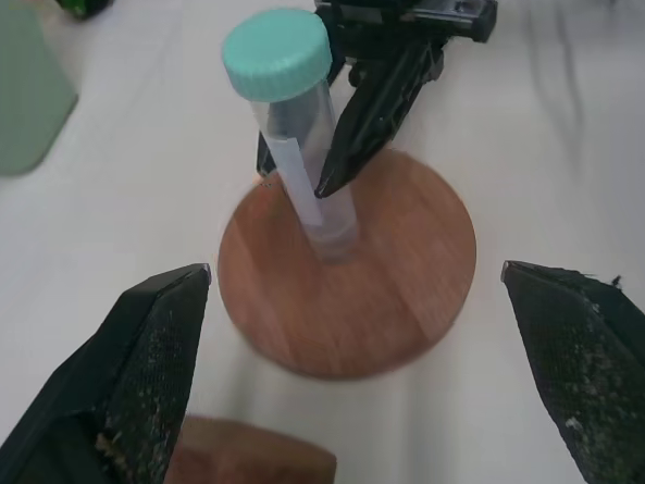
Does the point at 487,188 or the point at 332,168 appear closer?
the point at 332,168

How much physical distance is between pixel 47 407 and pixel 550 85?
30.4cm

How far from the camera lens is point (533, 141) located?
0.822ft

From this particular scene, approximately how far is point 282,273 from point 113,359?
16.8cm

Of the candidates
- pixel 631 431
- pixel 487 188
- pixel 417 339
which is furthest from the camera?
pixel 487 188

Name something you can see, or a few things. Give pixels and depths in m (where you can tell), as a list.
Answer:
- tabletop (583,138): 0.246 m
- clear tube (301,150)

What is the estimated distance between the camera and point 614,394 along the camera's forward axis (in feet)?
0.216

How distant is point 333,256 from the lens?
0.226 m

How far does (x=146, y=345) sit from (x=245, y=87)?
0.089 meters

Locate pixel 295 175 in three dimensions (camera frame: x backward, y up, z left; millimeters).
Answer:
(-160, 25, 10)

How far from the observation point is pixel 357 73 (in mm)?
197

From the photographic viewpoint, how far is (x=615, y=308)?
70 millimetres

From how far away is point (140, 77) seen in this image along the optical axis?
13.95 inches

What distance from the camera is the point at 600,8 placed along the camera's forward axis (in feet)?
0.959

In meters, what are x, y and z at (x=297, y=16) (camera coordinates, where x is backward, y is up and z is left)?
(-0.133, 0.071, 0.008)

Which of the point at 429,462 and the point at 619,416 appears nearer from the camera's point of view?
the point at 619,416

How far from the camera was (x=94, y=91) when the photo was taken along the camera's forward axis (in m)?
0.357

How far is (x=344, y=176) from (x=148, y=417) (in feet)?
0.385
